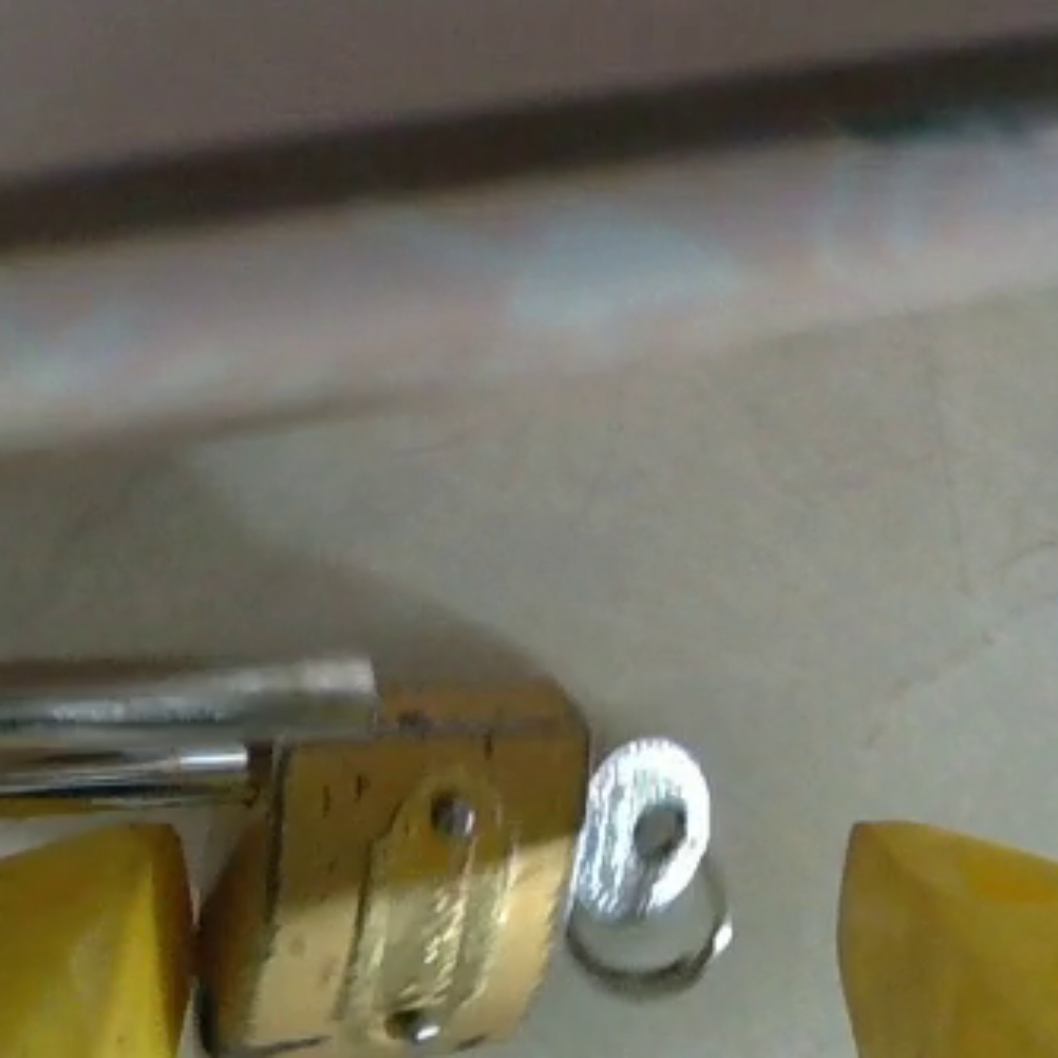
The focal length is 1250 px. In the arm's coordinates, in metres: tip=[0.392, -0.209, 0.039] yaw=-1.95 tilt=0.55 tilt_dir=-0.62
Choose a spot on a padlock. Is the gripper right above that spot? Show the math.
Padlock: pixel (394, 898)
Going straight down, the gripper lands at: (515, 892)
Offset right in the picture ≈ -0.009 m
Offset up in the picture ≈ 0.002 m
Picture right, in the arm's axes = (cos(yaw), sin(yaw)) = (cos(-1.95), sin(-1.95)) = (-0.370, -0.929)
Picture up, in the arm's axes = (-sin(yaw), cos(yaw)) = (0.929, -0.370)
Move = offset right · picture right + offset up · picture up = -0.009 · (-0.370, -0.929) + 0.002 · (0.929, -0.370) = (0.005, 0.008) m
New position = tip + move = (0.392, -0.209) + (0.005, 0.008) = (0.397, -0.201) m
Length of the move = √(0.005² + 0.008²) = 0.009 m
Lined up (within 0.02 m)? 0.009 < 0.02, so yes
